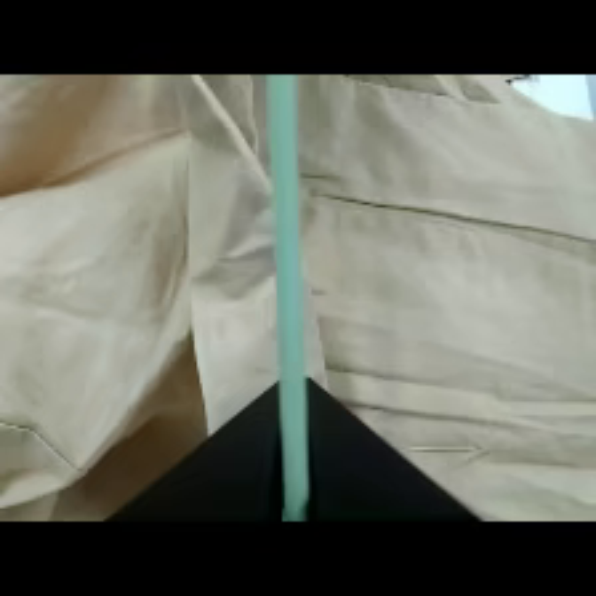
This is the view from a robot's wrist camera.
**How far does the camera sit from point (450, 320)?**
14 in

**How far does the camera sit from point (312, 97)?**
16 in

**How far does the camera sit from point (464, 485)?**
13 in

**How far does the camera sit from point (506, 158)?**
16 in

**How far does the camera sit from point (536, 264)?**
15 in

